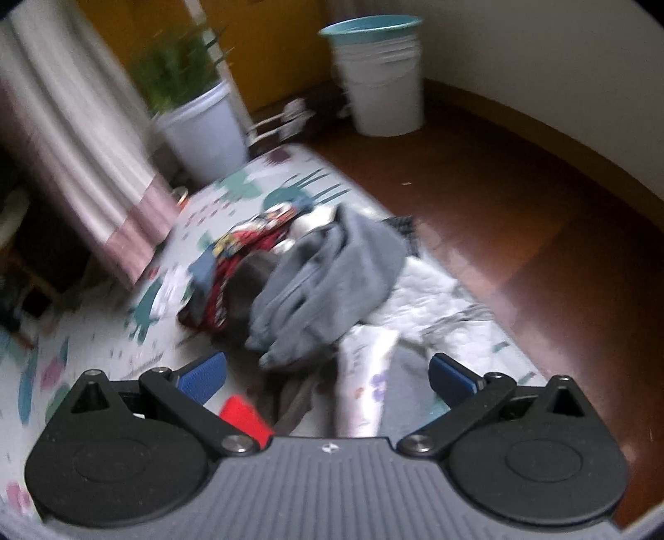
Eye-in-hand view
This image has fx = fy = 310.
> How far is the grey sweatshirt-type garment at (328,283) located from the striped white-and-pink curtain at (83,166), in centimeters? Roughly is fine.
approx 74 centimeters
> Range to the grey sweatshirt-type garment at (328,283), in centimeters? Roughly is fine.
Looks like 45 centimeters.
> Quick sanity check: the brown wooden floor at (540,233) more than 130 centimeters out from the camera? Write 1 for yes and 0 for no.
0
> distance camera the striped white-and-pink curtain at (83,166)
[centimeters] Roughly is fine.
The camera is 59 centimeters from the striped white-and-pink curtain at (83,166).
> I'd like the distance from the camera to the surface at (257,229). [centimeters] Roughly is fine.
I'd estimate 59 centimeters.
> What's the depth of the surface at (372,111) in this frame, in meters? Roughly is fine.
Around 1.03 meters.
